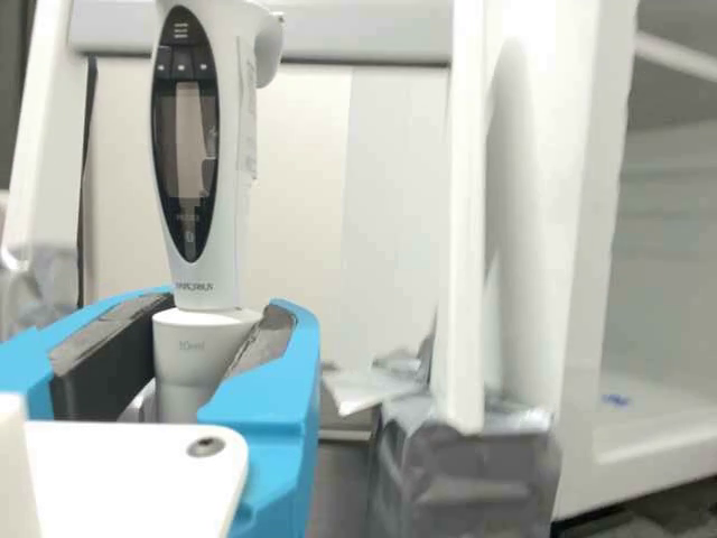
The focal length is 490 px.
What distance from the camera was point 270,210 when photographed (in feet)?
3.395

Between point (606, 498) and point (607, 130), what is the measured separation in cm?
24.4

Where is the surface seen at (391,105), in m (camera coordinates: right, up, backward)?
(0.029, 0.164, -0.493)

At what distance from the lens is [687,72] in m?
0.358

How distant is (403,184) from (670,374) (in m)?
0.346

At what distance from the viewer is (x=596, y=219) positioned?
0.975 feet

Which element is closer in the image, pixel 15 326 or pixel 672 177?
pixel 15 326

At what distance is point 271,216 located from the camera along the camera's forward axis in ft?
3.396

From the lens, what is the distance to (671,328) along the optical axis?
1.712ft

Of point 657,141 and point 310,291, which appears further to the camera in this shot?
point 310,291

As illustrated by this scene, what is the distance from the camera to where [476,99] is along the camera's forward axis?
300mm

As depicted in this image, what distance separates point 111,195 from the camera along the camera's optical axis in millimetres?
1061

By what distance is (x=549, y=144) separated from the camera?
311mm

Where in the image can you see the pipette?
(201, 147)

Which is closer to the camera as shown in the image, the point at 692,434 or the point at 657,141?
the point at 692,434

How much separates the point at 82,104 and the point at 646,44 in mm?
379

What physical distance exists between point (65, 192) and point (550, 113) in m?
0.314

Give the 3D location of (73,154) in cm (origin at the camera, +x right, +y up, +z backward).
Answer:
(-19.1, 7.6, -32.6)
